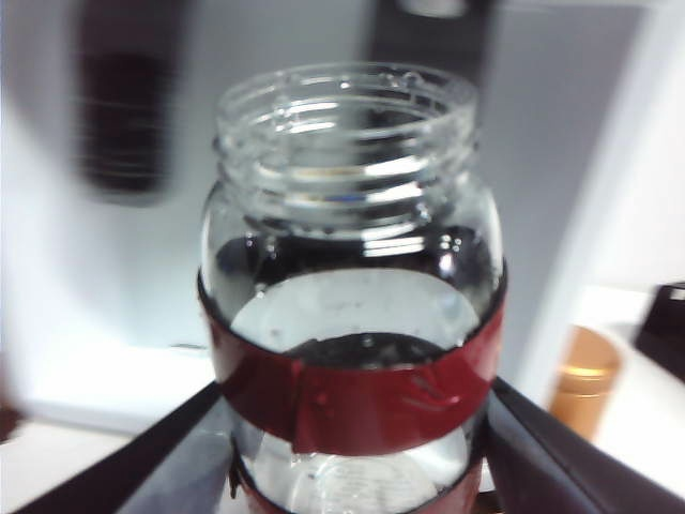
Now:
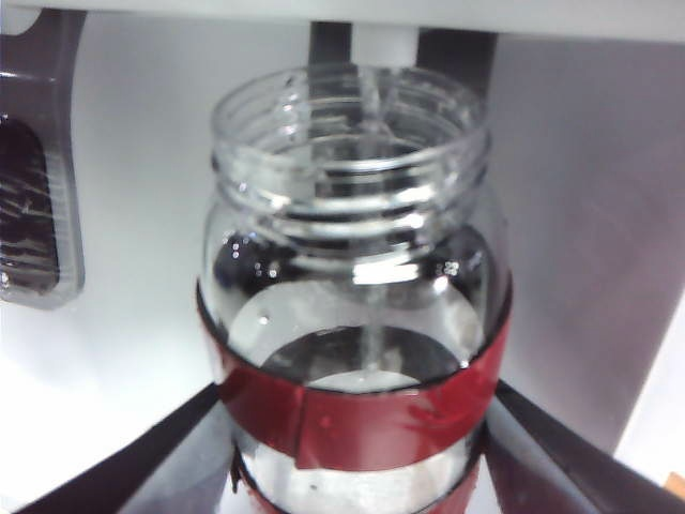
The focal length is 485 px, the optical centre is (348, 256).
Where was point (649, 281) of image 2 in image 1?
[574, 141]
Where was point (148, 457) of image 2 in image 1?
on the gripper
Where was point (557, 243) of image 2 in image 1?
[521, 124]
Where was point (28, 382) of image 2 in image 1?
[76, 299]
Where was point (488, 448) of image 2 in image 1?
on the gripper
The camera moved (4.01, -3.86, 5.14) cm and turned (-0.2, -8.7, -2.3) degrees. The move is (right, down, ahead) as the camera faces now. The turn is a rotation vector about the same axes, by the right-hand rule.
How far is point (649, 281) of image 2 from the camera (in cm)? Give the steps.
Same point in image 1: (574, 141)
Lens distortion: small
Without the rotation = (574, 141) rotated by (0.2, 8.7, 2.3) degrees = (677, 140)
Shift in y = 140 − 281 = -141 px
Pixels from centre = 140 − 256 = -116 px
Depth = (focal length × move down − pixels from centre × move ahead) / shift = (485 × (-3.86) − (-116) × 5.14) / (-141) = (-1872.1 − (-596.24)) / (-141) = -1275.86 / (-141) = 9.0 cm
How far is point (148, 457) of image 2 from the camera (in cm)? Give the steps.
Same point in image 1: it moves with the camera, so can't triangulate
Depth ≈ 7.5 cm
